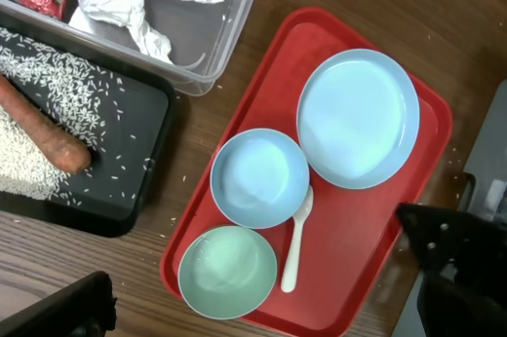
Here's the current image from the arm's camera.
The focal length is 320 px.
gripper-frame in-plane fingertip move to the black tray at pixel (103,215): 19.6 cm left and 13.5 cm down
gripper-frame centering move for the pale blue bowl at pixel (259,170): 1.1 cm left and 10.2 cm down
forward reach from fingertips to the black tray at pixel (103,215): 24.5 cm
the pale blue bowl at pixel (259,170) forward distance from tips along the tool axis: 30.1 cm
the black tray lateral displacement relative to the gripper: 19.6 cm left
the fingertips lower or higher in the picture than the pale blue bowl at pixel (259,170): lower
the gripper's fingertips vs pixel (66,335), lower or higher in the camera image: higher
